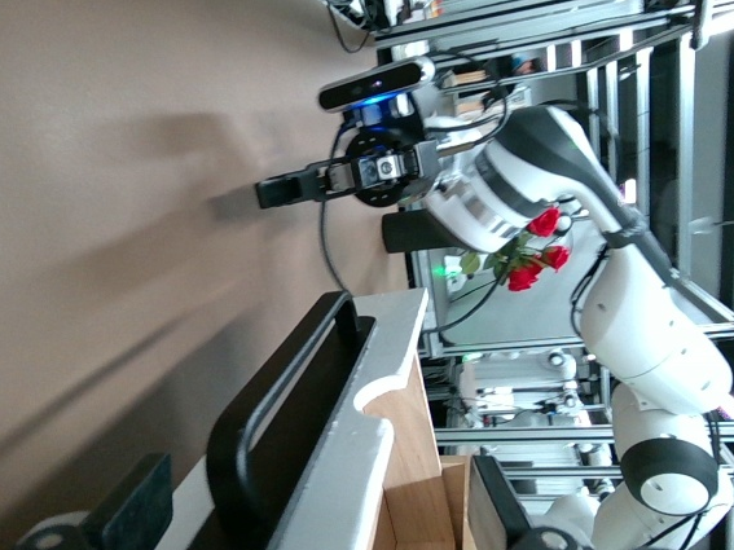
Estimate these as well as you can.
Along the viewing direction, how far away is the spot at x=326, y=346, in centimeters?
I'd say 25.0 centimetres.

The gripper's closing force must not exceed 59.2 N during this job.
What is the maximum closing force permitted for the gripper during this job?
The maximum permitted closing force is 59.2 N.

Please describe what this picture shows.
The picture, which appears turned on its side, shows a mostly white robot arm with a black gripper and a mounted camera near a white-fronted drawer with a black handle, with red flowers and metal framing in the background.

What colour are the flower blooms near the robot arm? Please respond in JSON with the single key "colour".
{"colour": "red"}

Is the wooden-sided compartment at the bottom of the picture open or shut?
The compartment is open.

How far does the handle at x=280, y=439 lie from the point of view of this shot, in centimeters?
The handle at x=280, y=439 sits about 18.1 centimetres away.

